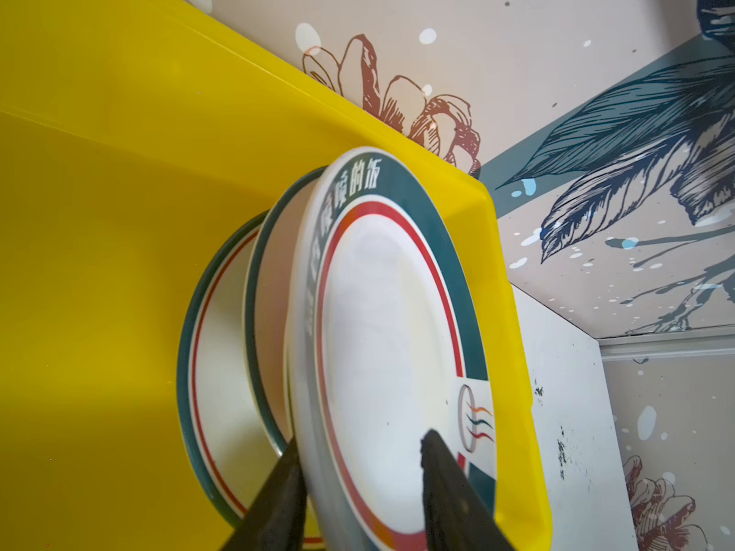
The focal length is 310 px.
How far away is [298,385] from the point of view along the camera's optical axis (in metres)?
0.080

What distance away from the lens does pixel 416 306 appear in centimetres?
19.6

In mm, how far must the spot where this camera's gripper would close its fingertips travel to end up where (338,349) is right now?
46

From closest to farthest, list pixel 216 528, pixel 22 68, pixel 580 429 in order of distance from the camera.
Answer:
pixel 22 68 < pixel 216 528 < pixel 580 429

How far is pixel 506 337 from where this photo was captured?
23.2 cm

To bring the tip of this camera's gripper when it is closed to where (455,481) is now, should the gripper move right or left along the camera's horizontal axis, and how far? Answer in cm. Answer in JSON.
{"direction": "right", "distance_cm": 2.2}

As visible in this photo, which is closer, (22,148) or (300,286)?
(300,286)

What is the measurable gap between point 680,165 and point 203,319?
41.8 cm

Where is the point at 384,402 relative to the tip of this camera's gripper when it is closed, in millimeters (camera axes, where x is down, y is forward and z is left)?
(9, 56, -10)

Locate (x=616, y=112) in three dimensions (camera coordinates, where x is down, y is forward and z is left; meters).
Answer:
(-0.125, 0.252, -0.204)

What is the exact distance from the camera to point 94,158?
0.540 ft

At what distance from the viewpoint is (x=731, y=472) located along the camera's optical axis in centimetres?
54.9

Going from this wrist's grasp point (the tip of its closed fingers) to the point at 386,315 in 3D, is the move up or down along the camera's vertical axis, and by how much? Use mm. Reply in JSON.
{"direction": "up", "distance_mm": 29}

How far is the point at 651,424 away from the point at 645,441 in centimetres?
3.7

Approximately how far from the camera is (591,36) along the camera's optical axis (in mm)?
205

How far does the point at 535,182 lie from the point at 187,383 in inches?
13.59

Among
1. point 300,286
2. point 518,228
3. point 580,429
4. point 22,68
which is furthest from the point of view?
point 580,429

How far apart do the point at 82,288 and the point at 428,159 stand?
0.212 m

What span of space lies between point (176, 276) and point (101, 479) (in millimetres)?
94

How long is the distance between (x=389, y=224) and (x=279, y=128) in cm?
8.0

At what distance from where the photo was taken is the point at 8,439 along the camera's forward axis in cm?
12.7

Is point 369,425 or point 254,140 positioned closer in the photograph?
point 369,425

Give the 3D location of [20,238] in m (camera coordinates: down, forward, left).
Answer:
(-0.016, 0.141, 0.160)

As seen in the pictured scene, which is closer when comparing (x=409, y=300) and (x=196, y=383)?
(x=196, y=383)

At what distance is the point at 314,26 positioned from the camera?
20.8 centimetres

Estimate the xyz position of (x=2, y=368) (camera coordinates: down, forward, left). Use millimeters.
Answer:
(36, 130, 154)

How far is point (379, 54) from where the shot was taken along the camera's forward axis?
222mm
